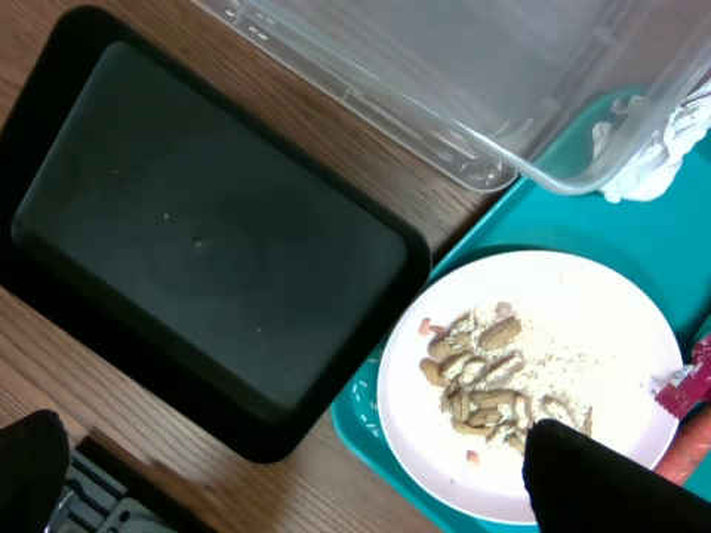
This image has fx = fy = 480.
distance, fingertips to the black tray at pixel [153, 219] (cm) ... 27.0
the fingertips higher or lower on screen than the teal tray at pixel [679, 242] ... lower
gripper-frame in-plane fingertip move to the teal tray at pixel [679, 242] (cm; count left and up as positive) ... -23.9, -4.5
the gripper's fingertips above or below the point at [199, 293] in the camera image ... below
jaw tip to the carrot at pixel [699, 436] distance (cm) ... 33.6
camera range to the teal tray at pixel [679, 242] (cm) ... 29.9
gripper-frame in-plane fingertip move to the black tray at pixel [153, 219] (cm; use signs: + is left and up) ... 10.1, -4.6
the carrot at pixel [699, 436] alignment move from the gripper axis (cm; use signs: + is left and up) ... -25.5, -15.6
